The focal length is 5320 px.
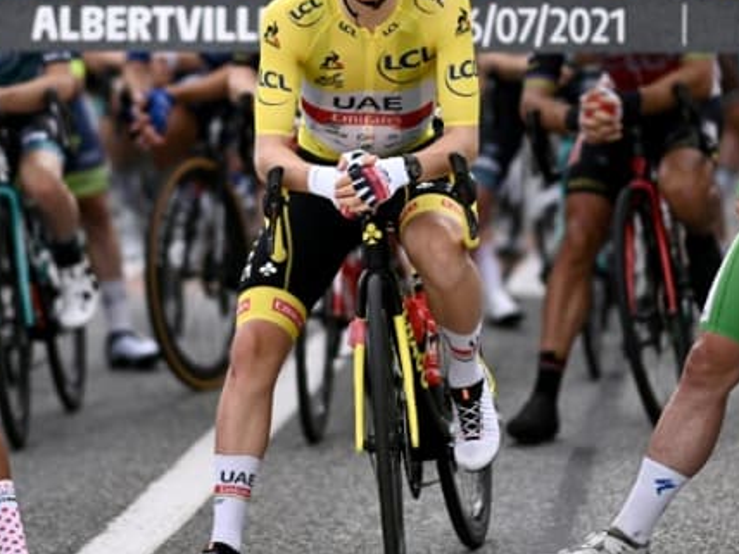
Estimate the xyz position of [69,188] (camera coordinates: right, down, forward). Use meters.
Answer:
(-1.30, -0.38, 23.10)

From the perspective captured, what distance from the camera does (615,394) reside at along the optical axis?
22.3 m

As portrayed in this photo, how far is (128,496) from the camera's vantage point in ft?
61.1

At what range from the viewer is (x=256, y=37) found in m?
21.0

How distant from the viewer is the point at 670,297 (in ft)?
67.7

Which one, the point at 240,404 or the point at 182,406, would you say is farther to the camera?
the point at 182,406

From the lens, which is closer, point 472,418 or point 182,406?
point 472,418

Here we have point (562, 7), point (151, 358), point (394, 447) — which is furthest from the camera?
point (151, 358)

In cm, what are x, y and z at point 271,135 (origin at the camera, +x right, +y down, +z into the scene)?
(-28, -41, 1526)

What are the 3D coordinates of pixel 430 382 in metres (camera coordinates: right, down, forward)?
(0.18, 0.31, 15.73)

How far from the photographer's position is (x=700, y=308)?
21182 mm

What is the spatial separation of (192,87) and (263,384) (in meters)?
8.38

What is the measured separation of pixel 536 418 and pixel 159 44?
2313mm

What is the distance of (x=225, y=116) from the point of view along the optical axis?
23.6m

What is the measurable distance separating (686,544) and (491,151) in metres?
9.42

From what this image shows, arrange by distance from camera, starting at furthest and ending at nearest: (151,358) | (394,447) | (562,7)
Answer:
(151,358) > (562,7) > (394,447)

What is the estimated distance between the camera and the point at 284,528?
56.5 ft

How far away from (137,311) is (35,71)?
642cm

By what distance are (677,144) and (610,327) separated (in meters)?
5.54

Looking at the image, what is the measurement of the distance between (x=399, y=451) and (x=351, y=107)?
4.70 feet

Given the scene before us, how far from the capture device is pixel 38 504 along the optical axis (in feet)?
60.3

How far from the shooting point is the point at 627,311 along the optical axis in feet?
65.3
